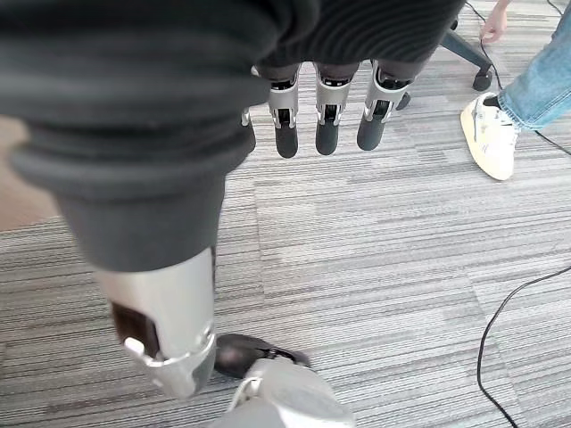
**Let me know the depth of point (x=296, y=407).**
227 millimeters

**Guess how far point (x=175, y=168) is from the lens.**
56 millimeters

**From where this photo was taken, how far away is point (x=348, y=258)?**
558 millimeters

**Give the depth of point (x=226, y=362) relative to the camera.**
432 millimeters

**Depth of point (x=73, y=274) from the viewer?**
526 millimeters

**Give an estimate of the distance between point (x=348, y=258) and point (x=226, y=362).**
295 millimeters

